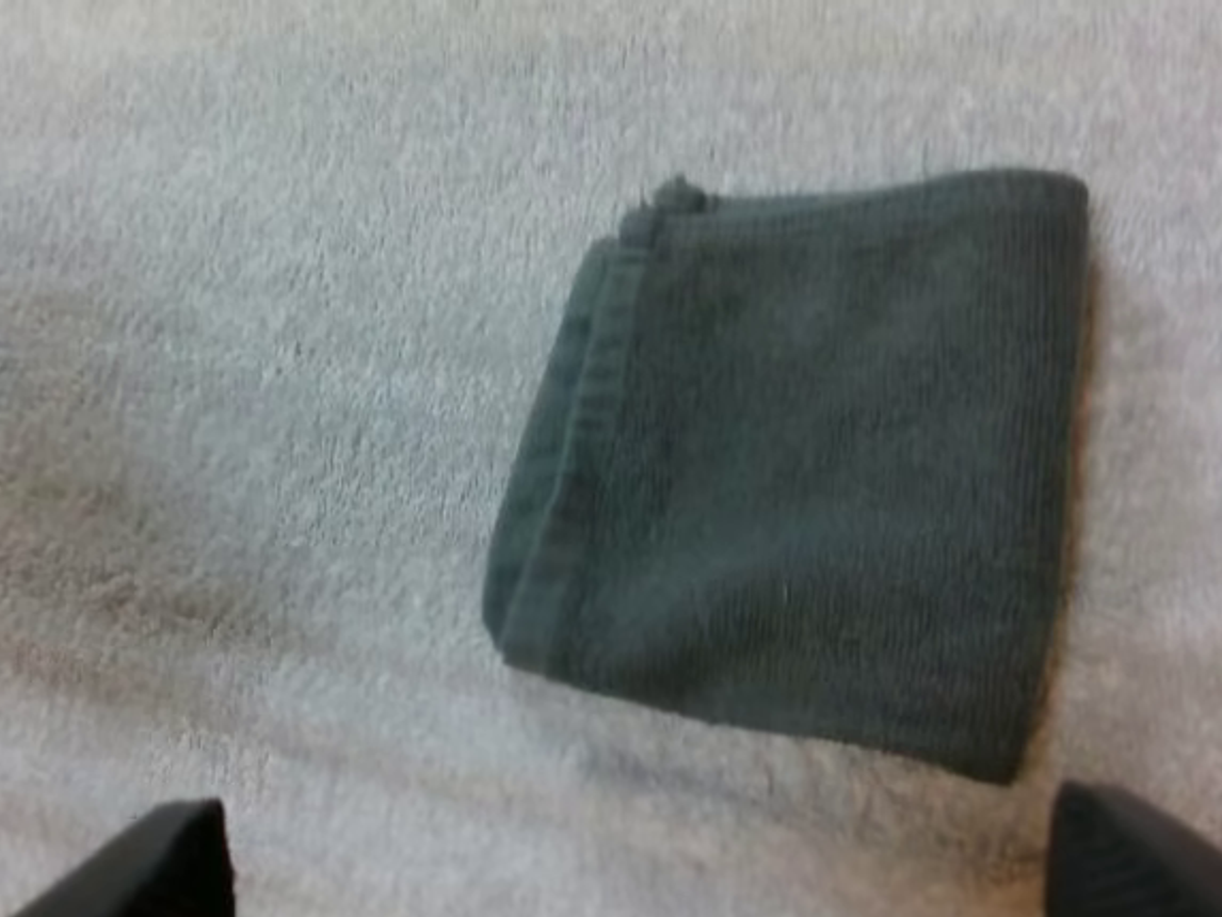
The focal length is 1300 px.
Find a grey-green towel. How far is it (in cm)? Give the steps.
Pixel: (781, 517)
Edges: (742, 725), (856, 194)
Size in pixels = √((856 − 742)² + (725 − 194)²) = 543 px
Real size ≈ 15.5 cm
Distance = focal length × real size ÷ size in pixels = 1300 × 15.5 ÷ 543 = 37.1 cm
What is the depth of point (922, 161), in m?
0.371
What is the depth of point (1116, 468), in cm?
33.5
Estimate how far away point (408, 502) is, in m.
0.410
